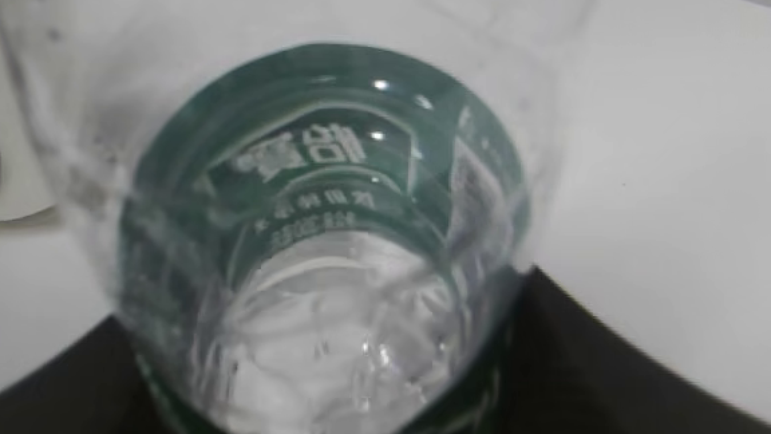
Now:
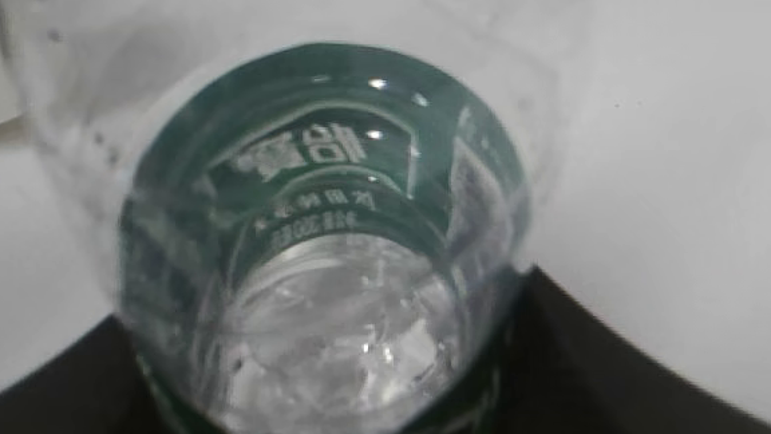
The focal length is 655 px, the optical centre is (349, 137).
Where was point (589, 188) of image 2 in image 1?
[583, 275]
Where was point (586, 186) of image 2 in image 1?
[580, 273]
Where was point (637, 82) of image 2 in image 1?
[632, 165]
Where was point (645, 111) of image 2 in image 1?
[639, 197]
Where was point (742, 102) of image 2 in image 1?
[731, 190]
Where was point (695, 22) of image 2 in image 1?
[689, 103]
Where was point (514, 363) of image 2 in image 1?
on the gripper
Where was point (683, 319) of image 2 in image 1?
hidden
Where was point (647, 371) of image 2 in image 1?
on the gripper
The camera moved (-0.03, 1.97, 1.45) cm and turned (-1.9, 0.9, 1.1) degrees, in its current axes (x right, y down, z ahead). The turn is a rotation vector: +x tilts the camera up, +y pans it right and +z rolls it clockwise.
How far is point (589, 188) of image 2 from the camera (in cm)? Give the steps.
In image 1: (583, 275)
Lens distortion: small
Without the rotation = (583, 275) rotated by (1.9, -0.9, -1.1) degrees = (572, 247)
Parallax in y = 247 − 188 = 59 px
Pixels from centre = 247 − 137 = 110 px
Depth = (focal length × move down − pixels from centre × move ahead) ÷ parallax = (655 × 1.97 − 110 × 1.45) ÷ 59 = (1290.35 − 159.5) ÷ 59 = 1130.85 ÷ 59 = 19.2 cm
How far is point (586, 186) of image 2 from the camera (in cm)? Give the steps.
In image 1: (580, 273)
Lens distortion: small
Without the rotation = (580, 273) rotated by (1.9, -0.9, -1.1) degrees = (569, 246)
Parallax in y = 246 − 186 = 60 px
Pixels from centre = 246 − 137 = 109 px
Depth = (focal length × move down − pixels from centre × move ahead) ÷ parallax = (655 × 1.97 − 109 × 1.45) ÷ 60 = (1290.35 − 158.05) ÷ 60 = 1132.3 ÷ 60 = 18.9 cm
